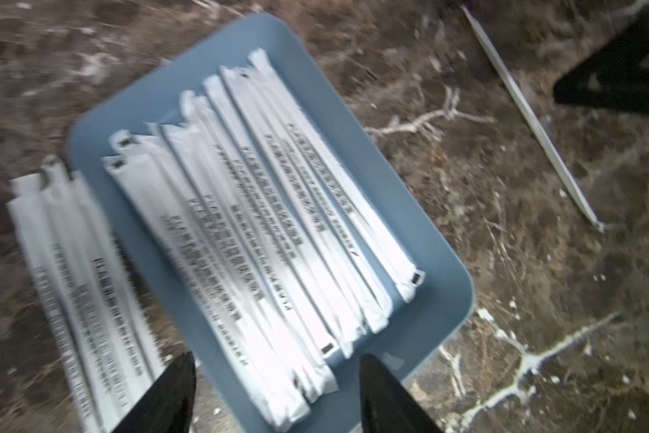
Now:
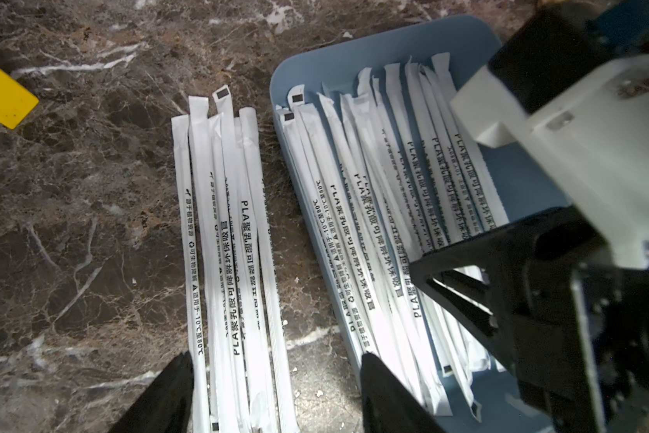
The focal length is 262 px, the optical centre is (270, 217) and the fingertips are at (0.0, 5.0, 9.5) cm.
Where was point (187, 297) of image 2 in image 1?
[64, 368]
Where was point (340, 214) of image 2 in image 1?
[188, 241]
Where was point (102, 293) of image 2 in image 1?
out of view
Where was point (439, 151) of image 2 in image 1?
[275, 146]
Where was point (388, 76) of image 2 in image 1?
[210, 90]
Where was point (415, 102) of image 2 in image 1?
[244, 106]
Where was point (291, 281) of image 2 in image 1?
[166, 317]
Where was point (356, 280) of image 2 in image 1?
[217, 298]
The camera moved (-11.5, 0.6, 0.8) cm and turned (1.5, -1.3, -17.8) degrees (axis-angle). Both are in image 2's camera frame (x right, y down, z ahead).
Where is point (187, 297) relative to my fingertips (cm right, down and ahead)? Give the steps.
In image 1: (64, 368)
Lens distortion: small
Corrected for the turn = (64, 368) rotated by (-1.5, 1.3, 17.8) degrees = (34, 305)
Parallax in x = 34 - 187 = -153 px
Pixels from centre = 34 - 270 = -236 px
Depth = (focal length * move right - pixels from centre * move ahead) / parallax = (262 * (-11.5) - (-236) * 0.8) / (-153) = (-3013 - (-188.8)) / (-153) = -2824.2 / (-153) = 18.5 cm
Right of the camera: about -5.8 cm
Down from the camera: about 5.3 cm
From the fingertips = (right, down, depth) - fingertips = (-5.8, 5.3, 18.5) - (0.0, 5.0, 9.5) = (-5.8, 0.3, 9.0) cm
Is that point where the fingertips would close? no
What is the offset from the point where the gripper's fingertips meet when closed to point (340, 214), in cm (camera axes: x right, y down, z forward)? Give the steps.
In image 1: (188, 241)
Lens distortion: small
Corrected for the turn = (188, 241) rotated by (-1.5, 1.3, 17.8) degrees = (190, 222)
Parallax in x = 190 - 340 = -150 px
Pixels from centre = 190 - 270 = -80 px
Depth = (focal length * move right - pixels from centre * move ahead) / parallax = (262 * (-11.5) - (-80) * 0.8) / (-150) = (-3013 - (-64)) / (-150) = -2949 / (-150) = 19.7 cm
Right of the camera = (x - centre x) * depth / focal length = (340 - 270) * 19.7 / 262 = 5.3 cm
Down from the camera = (y - centre y) * depth / focal length = (214 - 217) * 19.7 / 262 = -0.2 cm
From the fingertips = (right, down, depth) - fingertips = (5.3, -0.2, 19.7) - (0.0, 5.0, 9.5) = (5.3, -5.2, 10.2) cm
Is that point where the fingertips would close? no
